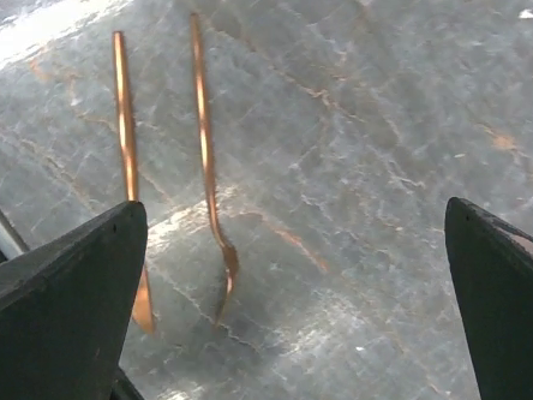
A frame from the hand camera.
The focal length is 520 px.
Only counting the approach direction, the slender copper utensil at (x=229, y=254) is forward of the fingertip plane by 9.7 centimetres.
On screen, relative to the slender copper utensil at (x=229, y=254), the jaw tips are higher.
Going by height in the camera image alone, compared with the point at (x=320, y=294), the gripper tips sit higher.
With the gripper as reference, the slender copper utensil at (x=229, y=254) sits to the left.
